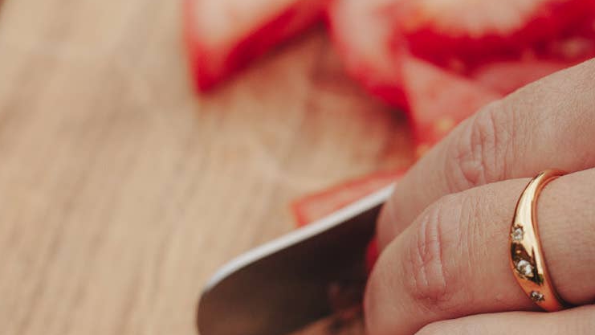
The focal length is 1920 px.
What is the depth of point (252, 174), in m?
0.35
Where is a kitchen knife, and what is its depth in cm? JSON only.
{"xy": [288, 279], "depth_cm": 31.5}
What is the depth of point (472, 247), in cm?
28.2
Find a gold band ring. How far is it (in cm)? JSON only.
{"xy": [532, 247], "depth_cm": 27.7}
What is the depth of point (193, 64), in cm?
35.7
